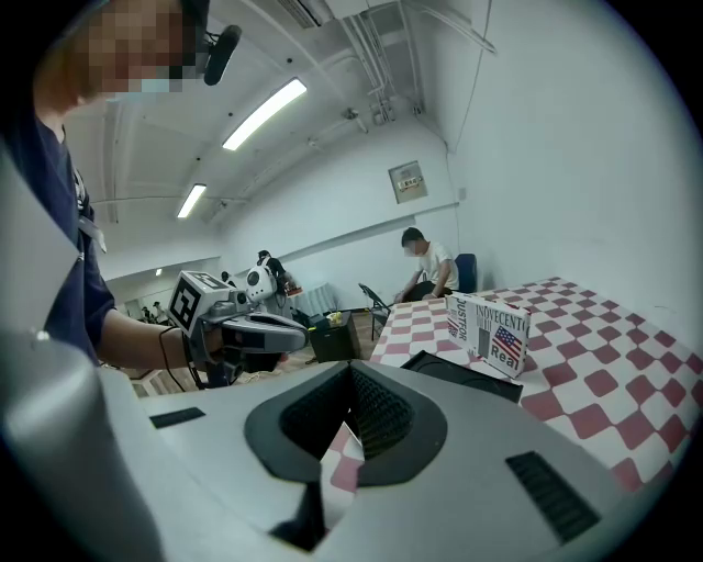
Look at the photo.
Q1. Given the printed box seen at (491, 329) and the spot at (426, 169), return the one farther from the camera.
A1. spot at (426, 169)

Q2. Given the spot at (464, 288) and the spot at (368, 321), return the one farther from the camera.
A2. spot at (368, 321)

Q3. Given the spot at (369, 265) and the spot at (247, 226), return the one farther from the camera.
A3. spot at (247, 226)

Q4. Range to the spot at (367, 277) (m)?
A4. 2.87

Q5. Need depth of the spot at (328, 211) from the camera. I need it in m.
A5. 2.76

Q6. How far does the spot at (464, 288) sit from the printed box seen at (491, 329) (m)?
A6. 1.56

